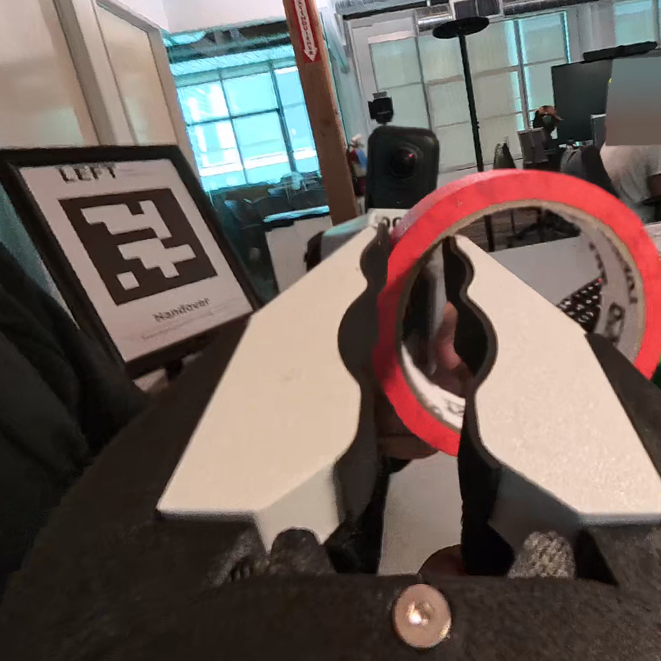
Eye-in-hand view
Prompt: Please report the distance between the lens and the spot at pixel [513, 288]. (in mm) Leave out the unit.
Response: 102

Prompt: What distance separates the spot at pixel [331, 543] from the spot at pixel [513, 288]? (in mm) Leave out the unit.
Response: 190

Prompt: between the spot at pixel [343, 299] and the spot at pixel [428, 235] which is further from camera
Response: spot at pixel [428, 235]

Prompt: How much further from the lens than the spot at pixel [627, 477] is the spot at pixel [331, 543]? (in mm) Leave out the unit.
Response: 187

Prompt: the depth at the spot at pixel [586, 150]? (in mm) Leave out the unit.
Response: 2012

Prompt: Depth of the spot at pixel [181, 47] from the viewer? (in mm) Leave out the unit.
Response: 4497

